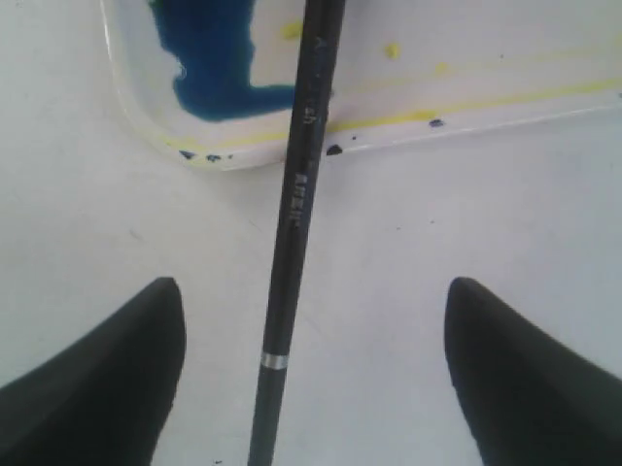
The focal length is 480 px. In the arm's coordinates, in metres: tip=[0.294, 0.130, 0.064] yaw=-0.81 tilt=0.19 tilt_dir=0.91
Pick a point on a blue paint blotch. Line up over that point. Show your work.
Blue paint blotch: pixel (206, 33)
Where the gripper would land: (310, 267)
Gap right in the image ≈ -0.039 m
Gap up in the image ≈ 0.084 m
Image right, in the arm's axes = (cos(yaw), sin(yaw)) = (cos(-0.81), sin(-0.81)) = (0.689, -0.724)
Image up, in the arm's axes = (-sin(yaw), cos(yaw)) = (0.724, 0.689)
Move = gap right * image right + gap up * image up = -0.039 * (0.689, -0.724) + 0.084 * (0.724, 0.689) = (0.034, 0.086) m
Target = tip + move = (0.294, 0.130) + (0.034, 0.086) = (0.328, 0.216) m
Distance to move = sqrt(0.034^2 + 0.086^2) = 0.092 m
Lined up to begin with (within 0.02 m)? 0.092 >= 0.02, so no
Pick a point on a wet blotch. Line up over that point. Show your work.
Wet blotch: pixel (335, 149)
Where the gripper would land: (310, 267)
Gap right in the image ≈ 0.007 m
Gap up in the image ≈ 0.045 m
Image right, in the arm's axes = (cos(yaw), sin(yaw)) = (cos(-0.81), sin(-0.81)) = (0.689, -0.724)
Image up, in the arm's axes = (-sin(yaw), cos(yaw)) = (0.724, 0.689)
Move = gap right * image right + gap up * image up = 0.007 * (0.689, -0.724) + 0.045 * (0.724, 0.689) = (0.037, 0.026) m
Target = tip + move = (0.294, 0.130) + (0.037, 0.026) = (0.331, 0.156) m
Distance to move = sqrt(0.037^2 + 0.026^2) = 0.045 m
Lined up to begin with (within 0.02 m)? 0.045 >= 0.02, so no
